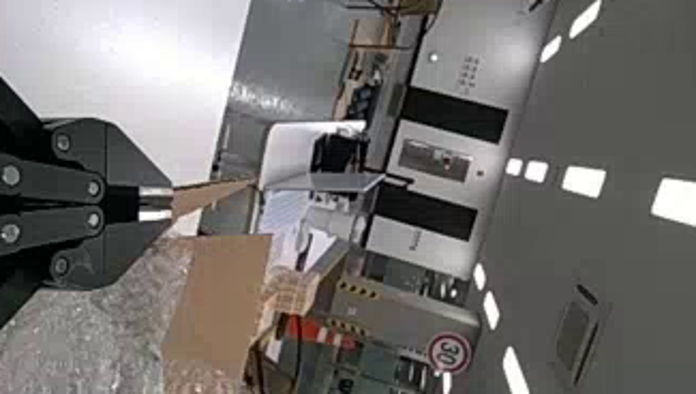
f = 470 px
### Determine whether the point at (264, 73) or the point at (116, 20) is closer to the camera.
point at (116, 20)

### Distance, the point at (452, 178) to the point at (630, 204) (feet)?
22.8

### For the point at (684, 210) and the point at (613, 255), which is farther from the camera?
point at (613, 255)

